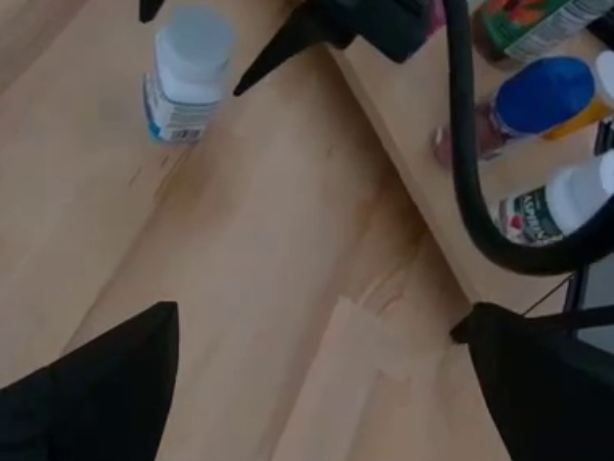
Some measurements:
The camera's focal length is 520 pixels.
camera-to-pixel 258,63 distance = 28cm
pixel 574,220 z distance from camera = 32cm
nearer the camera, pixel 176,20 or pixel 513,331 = pixel 513,331
